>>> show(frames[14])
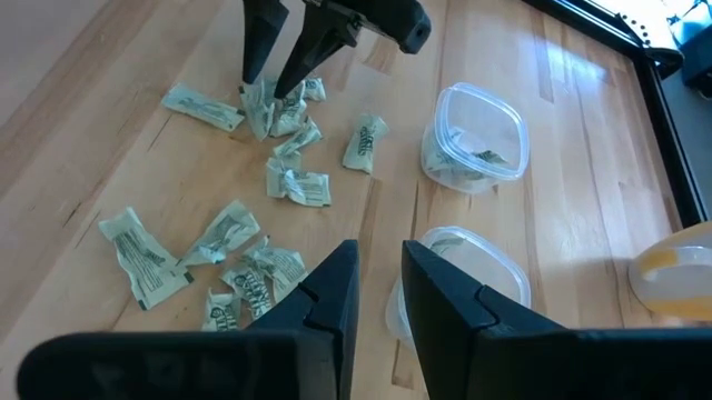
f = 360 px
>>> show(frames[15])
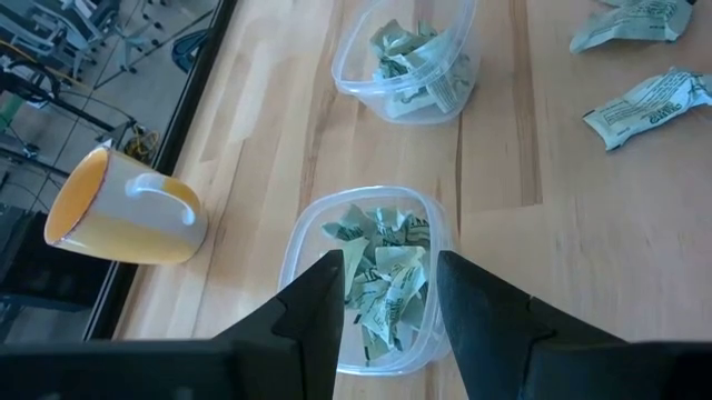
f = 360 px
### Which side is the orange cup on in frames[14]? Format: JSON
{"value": "right"}

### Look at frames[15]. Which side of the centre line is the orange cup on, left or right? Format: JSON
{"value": "left"}

